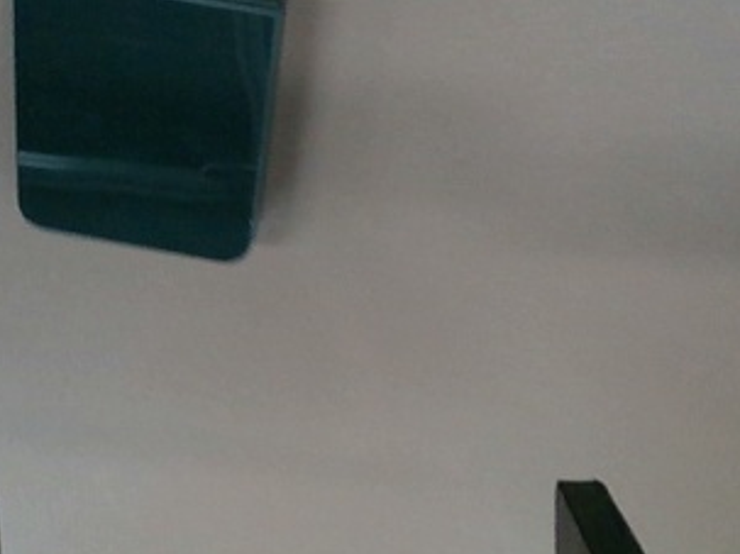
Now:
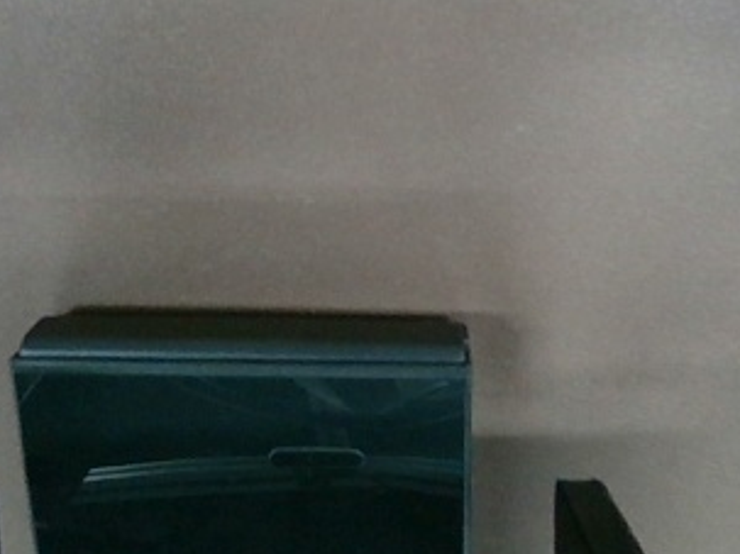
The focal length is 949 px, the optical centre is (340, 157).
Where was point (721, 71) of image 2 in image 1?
out of view
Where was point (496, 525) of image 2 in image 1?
[295, 115]
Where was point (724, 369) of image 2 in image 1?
[438, 38]
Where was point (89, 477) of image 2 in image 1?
[55, 37]
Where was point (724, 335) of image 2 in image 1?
[441, 17]
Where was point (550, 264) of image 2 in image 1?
out of view
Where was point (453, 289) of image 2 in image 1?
out of view
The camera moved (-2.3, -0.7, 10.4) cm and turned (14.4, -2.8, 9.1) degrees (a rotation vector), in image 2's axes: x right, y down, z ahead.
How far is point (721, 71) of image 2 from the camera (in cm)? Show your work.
In image 1: out of view, so can't triangulate
Depth ≈ 13.9 cm
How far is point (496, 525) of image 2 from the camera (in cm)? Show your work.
In image 1: (295, 115)
Lens distortion: small
Corrected for the turn = (295, 115) rotated by (-14.4, 2.8, -9.1) degrees = (354, 359)
Shift in y = 359 − 525 = -166 px
Pixels from centre = 359 − 157 = 202 px
Depth = (focal length × move down − pixels from centre × move ahead) ÷ shift = (949 × (-0.7) − 202 × 10.4) ÷ (-166) = (-664.3 − 2100.8) ÷ (-166) = -2765.1 ÷ (-166) = 16.7 cm
